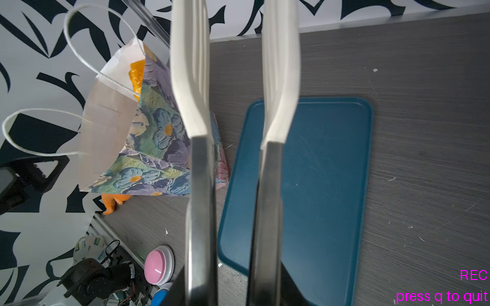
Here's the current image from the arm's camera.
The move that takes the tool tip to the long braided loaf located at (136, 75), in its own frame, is 0.175 m left, 0.067 m up and 0.286 m forward.
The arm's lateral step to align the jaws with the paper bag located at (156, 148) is 0.110 m left.
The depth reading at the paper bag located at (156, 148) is 0.252 m.
